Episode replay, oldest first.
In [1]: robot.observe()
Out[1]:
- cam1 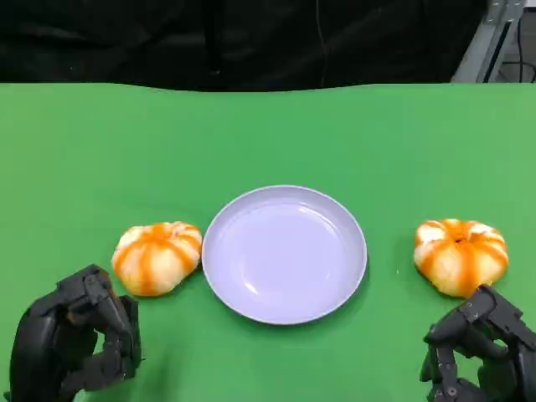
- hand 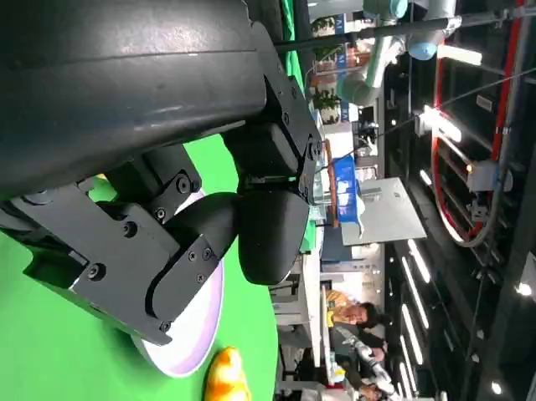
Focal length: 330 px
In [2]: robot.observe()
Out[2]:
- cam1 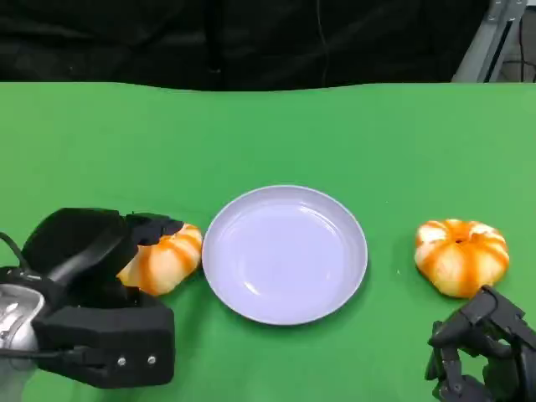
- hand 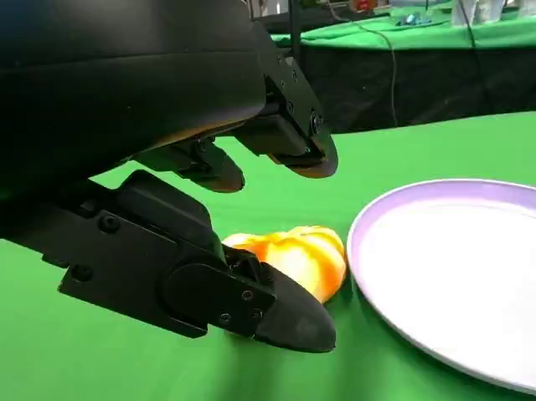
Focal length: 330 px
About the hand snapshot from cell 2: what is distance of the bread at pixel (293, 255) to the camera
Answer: about 0.22 metres
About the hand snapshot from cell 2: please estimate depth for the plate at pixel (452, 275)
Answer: about 0.24 metres
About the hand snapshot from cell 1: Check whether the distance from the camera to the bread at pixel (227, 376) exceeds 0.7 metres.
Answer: no
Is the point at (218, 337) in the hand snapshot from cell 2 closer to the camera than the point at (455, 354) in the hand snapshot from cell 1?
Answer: yes
